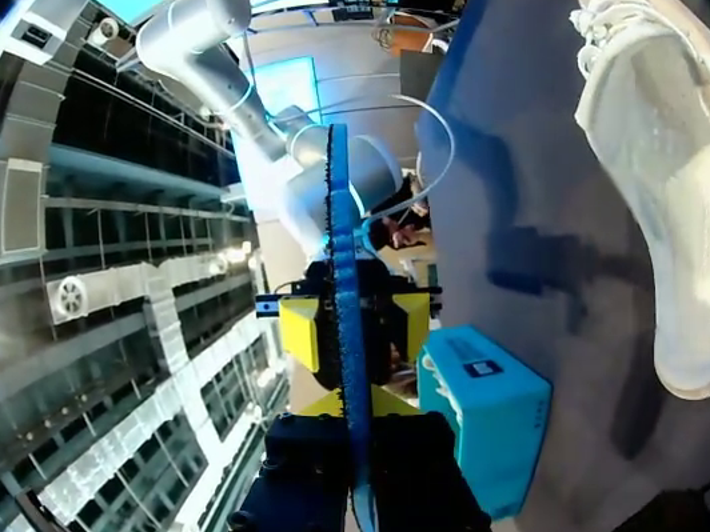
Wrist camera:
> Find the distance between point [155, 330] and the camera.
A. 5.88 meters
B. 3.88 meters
B.
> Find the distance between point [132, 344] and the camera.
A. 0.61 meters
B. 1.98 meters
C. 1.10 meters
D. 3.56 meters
D.
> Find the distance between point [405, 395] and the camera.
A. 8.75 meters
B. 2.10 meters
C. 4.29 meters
B.
